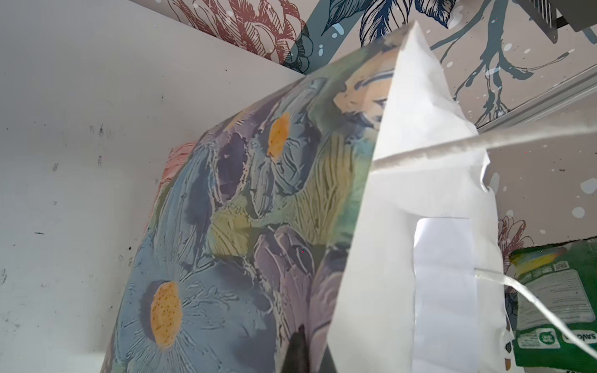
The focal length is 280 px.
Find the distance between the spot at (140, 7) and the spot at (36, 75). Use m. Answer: 0.180
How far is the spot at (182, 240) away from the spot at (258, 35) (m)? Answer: 0.470
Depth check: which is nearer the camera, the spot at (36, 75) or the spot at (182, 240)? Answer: spot at (182, 240)
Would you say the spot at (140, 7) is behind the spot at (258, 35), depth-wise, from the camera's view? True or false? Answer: False
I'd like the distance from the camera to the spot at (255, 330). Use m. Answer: 0.101
